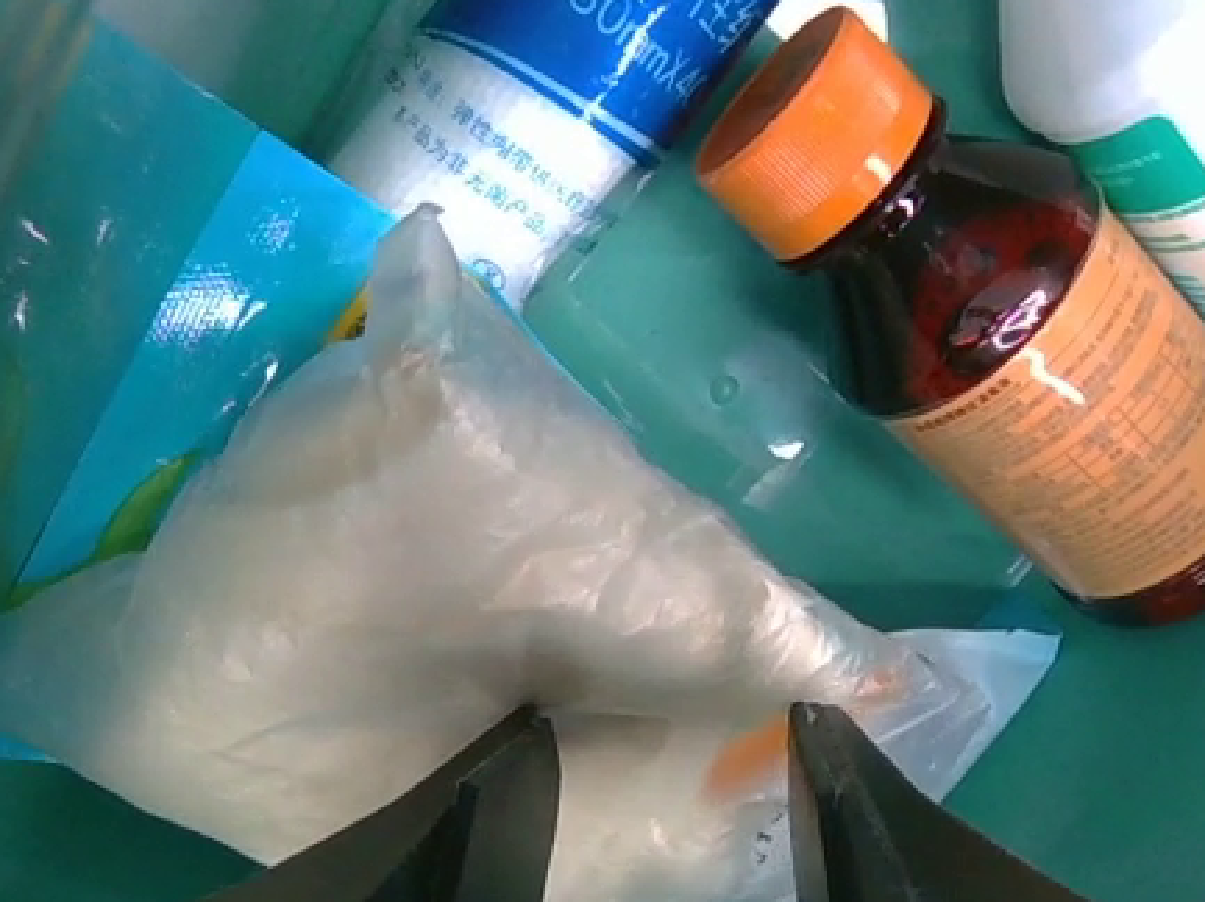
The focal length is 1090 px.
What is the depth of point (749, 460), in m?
0.18
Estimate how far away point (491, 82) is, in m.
0.13
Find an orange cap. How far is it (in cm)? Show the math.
Position in the image: (814, 137)
Opposite edges: (734, 217), (896, 55)
Size in the image = √((896 - 734)² + (217 - 55)²) = 229 px
True size ≈ 2.7 cm
Distance = focal length × true size / size in the image = 1090 × 2.7 / 229 = 12.9 cm
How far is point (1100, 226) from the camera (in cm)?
13.9
